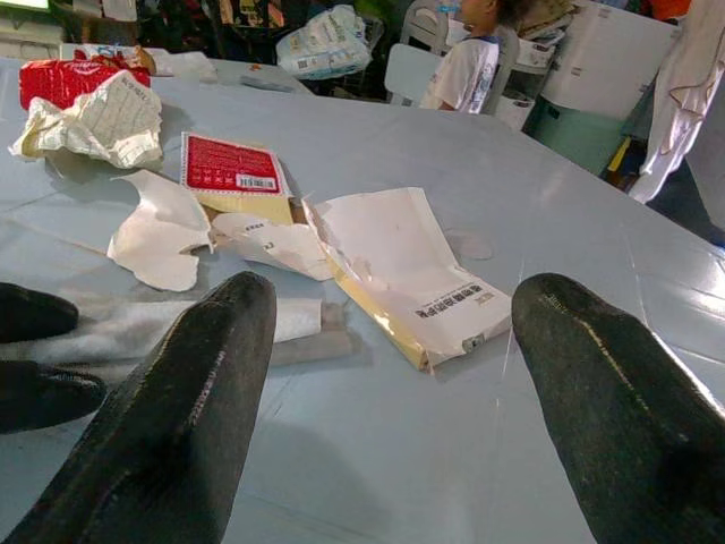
The scene depth at the spot at (475, 320) is 12.1 inches.
The distance between the camera and the spot at (427, 474) comes out to 8.5 inches.
The distance between the lens and the spot at (53, 68) is 17.4 inches.
The z-distance from the camera to the spot at (88, 142) is 13.0 inches.
In this image, the depth of the spot at (86, 150) is roughly 12.7 inches.
The vector from the spot at (475, 320) to the spot at (88, 142) has a length of 11.8 inches.
The distance between the camera and the spot at (491, 373) comes out to 11.2 inches.
